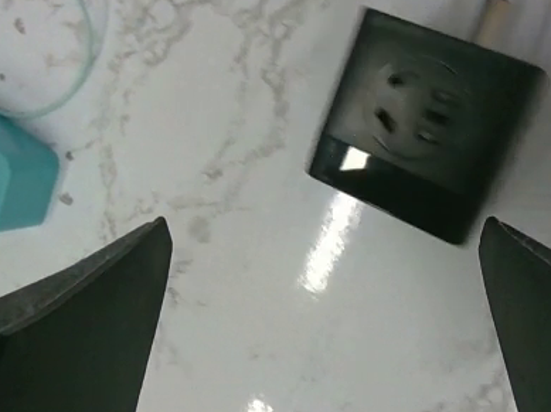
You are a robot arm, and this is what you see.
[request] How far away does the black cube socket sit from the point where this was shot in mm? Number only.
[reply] 167
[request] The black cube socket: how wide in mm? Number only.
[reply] 56
